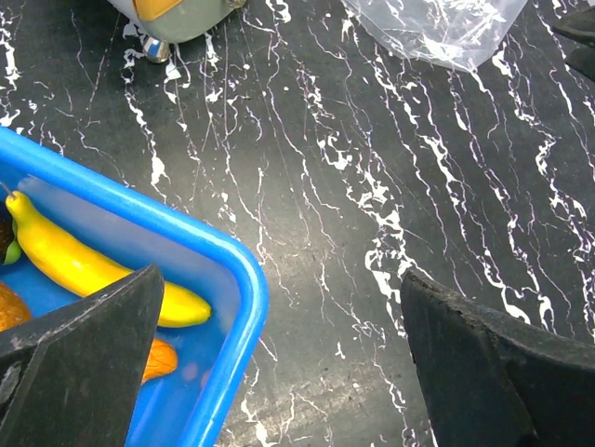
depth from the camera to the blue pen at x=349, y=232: not in frame
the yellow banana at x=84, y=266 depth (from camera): 29.7 cm
